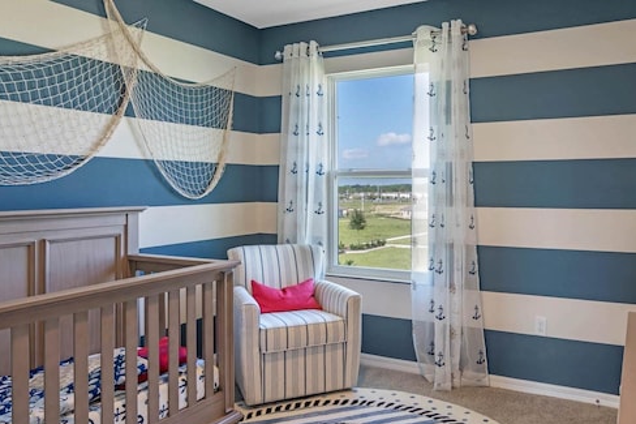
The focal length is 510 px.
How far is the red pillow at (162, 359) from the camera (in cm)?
242.6
